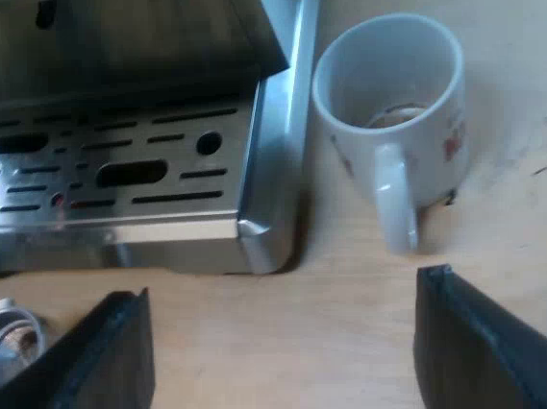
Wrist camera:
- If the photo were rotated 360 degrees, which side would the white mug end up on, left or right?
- right
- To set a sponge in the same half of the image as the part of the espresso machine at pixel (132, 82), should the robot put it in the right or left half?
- left
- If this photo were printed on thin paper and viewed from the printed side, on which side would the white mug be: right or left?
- right
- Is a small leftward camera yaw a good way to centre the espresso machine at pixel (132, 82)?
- yes
